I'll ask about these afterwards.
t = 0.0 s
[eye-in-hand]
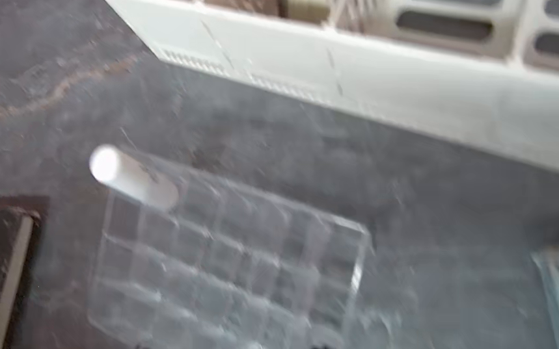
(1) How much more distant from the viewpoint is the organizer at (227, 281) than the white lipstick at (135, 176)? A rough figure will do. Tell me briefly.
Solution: About 6 cm further away.
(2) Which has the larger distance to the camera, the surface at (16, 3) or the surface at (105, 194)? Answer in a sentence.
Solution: The surface at (16, 3) is more distant.
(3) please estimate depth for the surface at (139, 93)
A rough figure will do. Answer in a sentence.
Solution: It's roughly 35 cm from the lens.
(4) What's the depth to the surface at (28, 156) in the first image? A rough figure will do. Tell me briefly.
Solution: 36 cm.
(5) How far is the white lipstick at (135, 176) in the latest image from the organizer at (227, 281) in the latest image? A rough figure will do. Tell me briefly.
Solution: 9 cm
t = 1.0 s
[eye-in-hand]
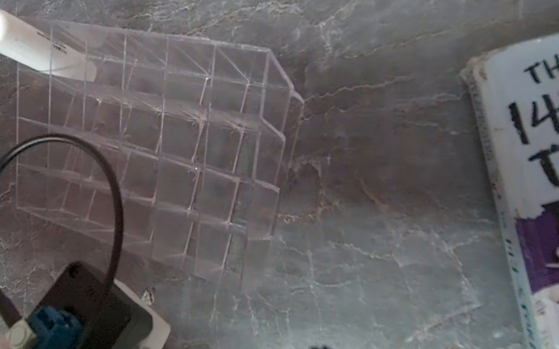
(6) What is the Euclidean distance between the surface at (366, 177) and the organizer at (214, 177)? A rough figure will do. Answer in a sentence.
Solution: I'd say 8 cm.
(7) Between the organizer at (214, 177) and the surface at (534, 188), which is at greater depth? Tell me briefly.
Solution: The organizer at (214, 177).
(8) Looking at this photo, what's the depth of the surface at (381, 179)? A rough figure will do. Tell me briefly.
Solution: Around 23 cm.
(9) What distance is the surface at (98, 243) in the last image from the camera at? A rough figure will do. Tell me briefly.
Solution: 27 cm, roughly.
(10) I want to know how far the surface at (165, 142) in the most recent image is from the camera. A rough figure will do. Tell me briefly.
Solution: Roughly 26 cm.
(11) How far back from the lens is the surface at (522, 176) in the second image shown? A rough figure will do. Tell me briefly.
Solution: Roughly 20 cm from the viewpoint.
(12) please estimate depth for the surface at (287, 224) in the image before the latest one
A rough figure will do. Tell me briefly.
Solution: Looks like 29 cm.
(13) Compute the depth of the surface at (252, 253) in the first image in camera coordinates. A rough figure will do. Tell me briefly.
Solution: Estimated at 29 cm.
